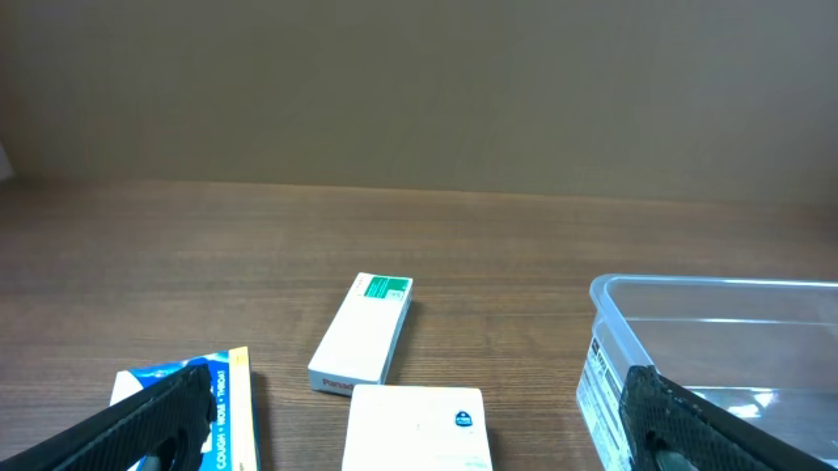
Q: fingertips—the container at x=735, y=335 distance in inches?
A: From the fingertips, the distance to the container at x=735, y=335 comes to 12.0 in.
Q: From the camera, how far is the white box at x=354, y=355 in inches?
A: The white box at x=354, y=355 sits 11.8 in from the camera.
Q: Left or right of the gripper: the white box at x=354, y=355?
A: In this image, the white box at x=354, y=355 sits on the gripper's left.
